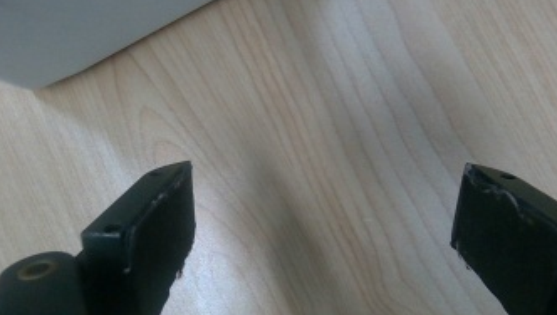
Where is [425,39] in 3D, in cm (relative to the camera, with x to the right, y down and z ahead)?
(6.3, -5.1, 15.6)

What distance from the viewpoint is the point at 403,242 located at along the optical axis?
0.147m

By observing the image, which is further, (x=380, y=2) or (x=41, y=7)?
(x=380, y=2)

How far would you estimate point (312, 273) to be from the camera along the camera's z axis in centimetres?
14.6

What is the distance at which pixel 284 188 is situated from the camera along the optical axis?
0.149 metres

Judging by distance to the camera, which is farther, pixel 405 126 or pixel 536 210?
pixel 405 126

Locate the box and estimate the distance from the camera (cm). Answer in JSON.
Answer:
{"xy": [74, 19], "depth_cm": 12.0}

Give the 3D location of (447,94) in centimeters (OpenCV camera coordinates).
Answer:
(7.2, -2.7, 15.3)

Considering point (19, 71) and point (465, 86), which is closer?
point (19, 71)

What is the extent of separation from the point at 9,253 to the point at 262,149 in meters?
0.110

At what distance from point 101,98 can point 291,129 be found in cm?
8.0

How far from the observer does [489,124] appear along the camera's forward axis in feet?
0.498

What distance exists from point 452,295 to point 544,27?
0.400 ft

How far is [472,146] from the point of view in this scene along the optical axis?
0.151 meters

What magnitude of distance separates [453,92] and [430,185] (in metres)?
0.041

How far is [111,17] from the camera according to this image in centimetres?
12.9

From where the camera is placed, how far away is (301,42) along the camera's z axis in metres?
0.156

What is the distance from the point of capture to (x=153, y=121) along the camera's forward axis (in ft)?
0.501
